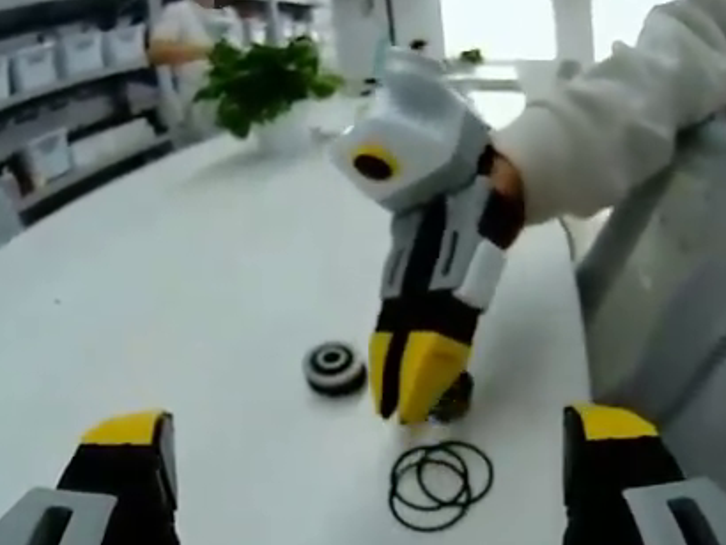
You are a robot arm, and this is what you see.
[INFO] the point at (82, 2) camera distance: 1350 mm
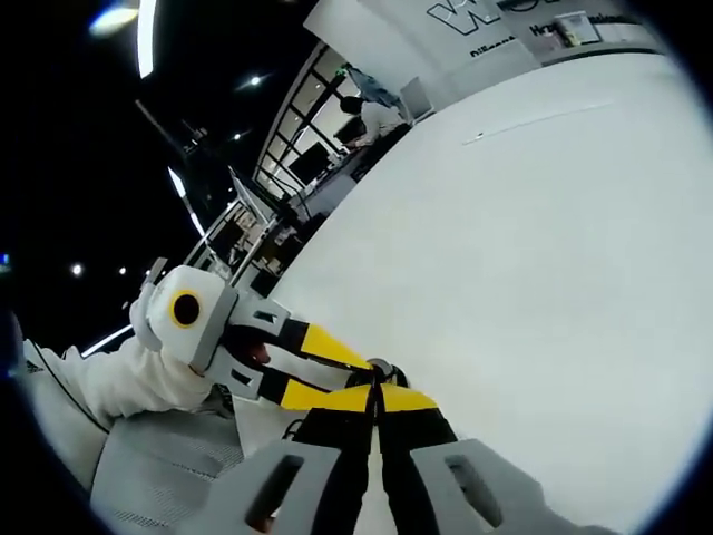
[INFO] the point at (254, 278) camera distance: 3885 mm
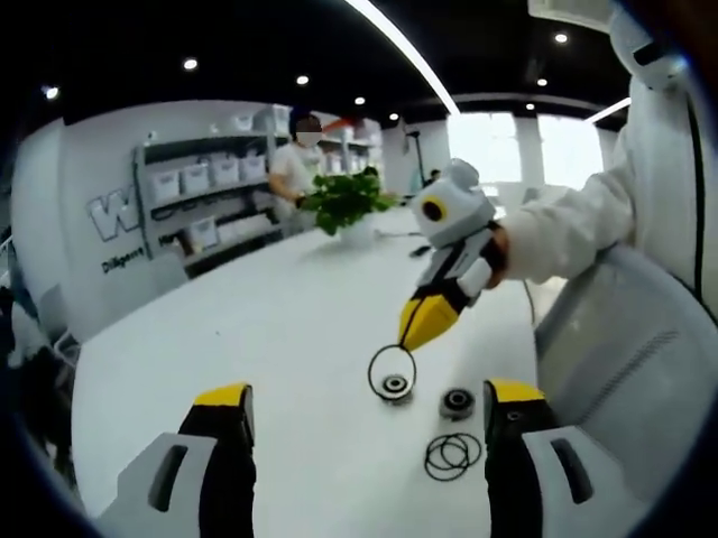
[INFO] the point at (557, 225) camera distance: 202 mm
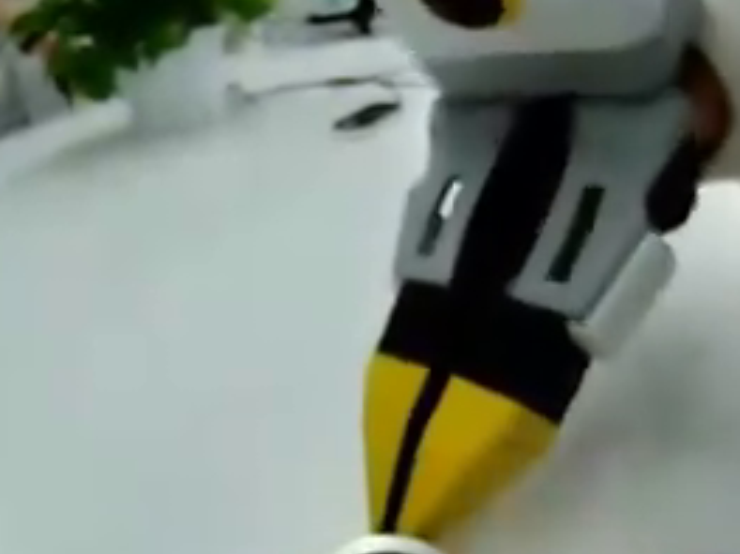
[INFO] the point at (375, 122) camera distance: 617 mm
